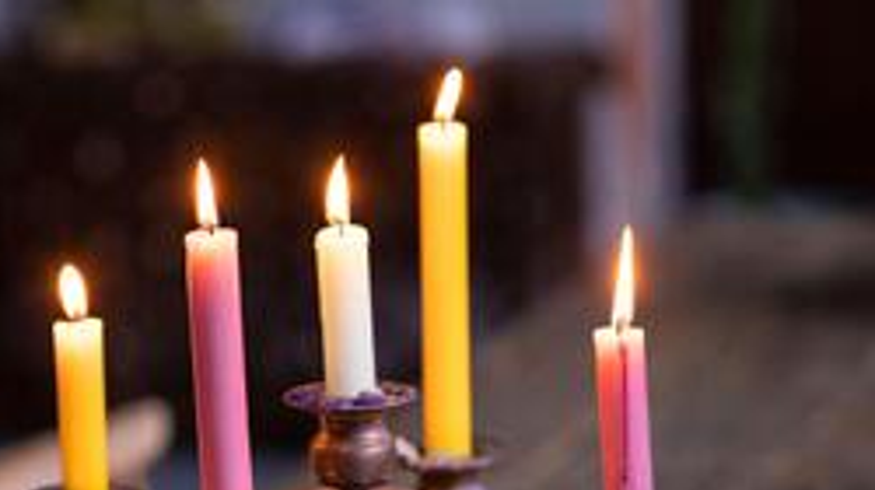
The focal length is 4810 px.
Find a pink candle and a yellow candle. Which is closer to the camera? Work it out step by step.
Pink candle: pixel (222, 407), depth ≈ 176.4 cm
Yellow candle: pixel (446, 278), depth ≈ 196.6 cm
Depths: 176.4 < 196.6
Closer to the camera: pink candle
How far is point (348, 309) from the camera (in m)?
1.814
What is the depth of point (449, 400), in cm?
200.6
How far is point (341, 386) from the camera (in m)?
1.827
